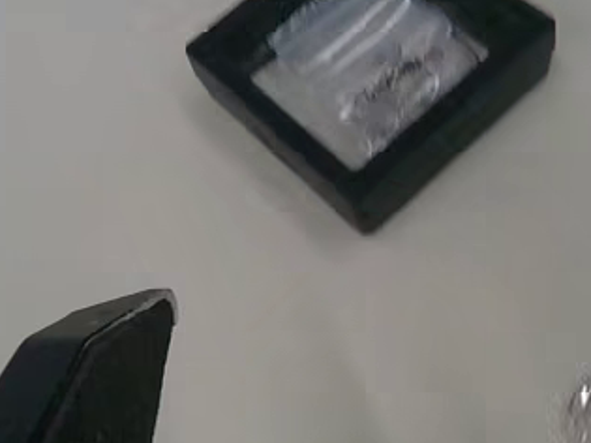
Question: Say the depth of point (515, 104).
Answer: roughly 188 millimetres

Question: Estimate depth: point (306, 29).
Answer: roughly 205 millimetres

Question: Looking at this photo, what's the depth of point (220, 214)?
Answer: roughly 196 millimetres

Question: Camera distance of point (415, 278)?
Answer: roughly 175 millimetres

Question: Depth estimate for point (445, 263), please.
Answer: roughly 175 millimetres

